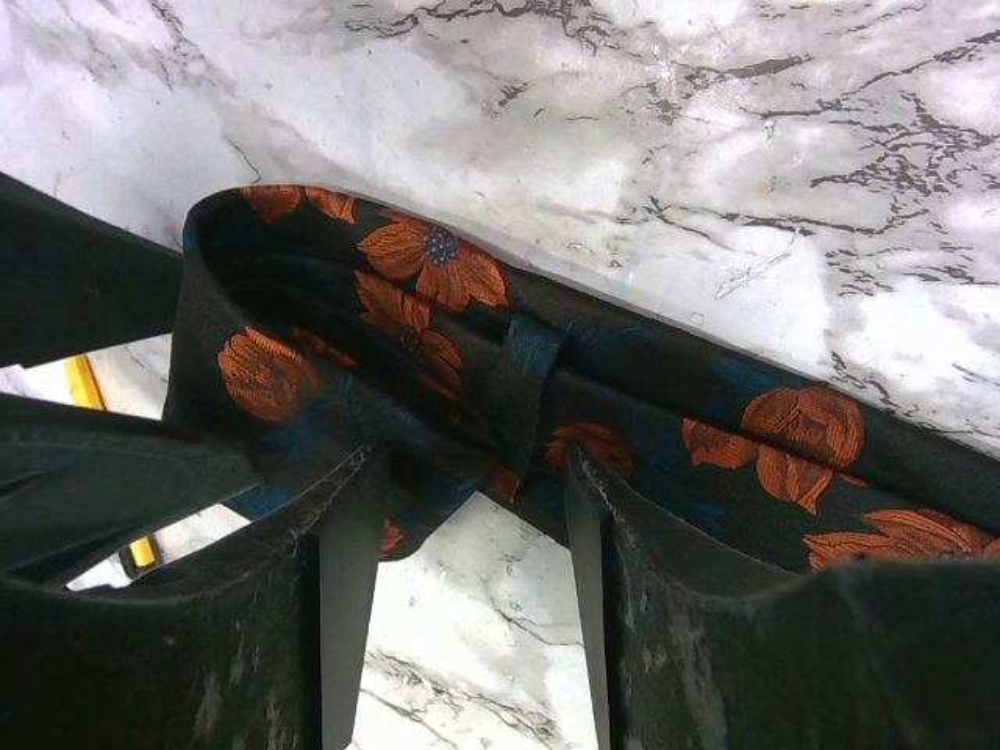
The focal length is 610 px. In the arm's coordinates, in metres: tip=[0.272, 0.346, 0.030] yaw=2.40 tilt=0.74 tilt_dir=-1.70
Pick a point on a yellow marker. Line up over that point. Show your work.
Yellow marker: pixel (85, 391)
Going straight down, the gripper lands at: (481, 459)
Offset right in the image ≈ -0.192 m
Offset up in the image ≈ -0.011 m (measured parallel to the ground, though from here the point appears above the landing spot)
Image right, in the arm's axes = (cos(yaw), sin(yaw)) = (cos(2.40), sin(2.40)) = (-0.737, 0.675)
Image up, in the arm's axes = (-sin(yaw), cos(yaw)) = (-0.675, -0.737)
Move = offset right · image right + offset up · image up = -0.192 · (-0.737, 0.675) + (-0.011) · (-0.675, -0.737) = (0.149, -0.121) m
New position = tip + move = (0.272, 0.346) + (0.149, -0.121) = (0.421, 0.225) m
Distance to move = √(0.149² + (-0.121)²) = 0.192 m
Lined up already (within 0.02 m)? 0.192 ≥ 0.02, so no
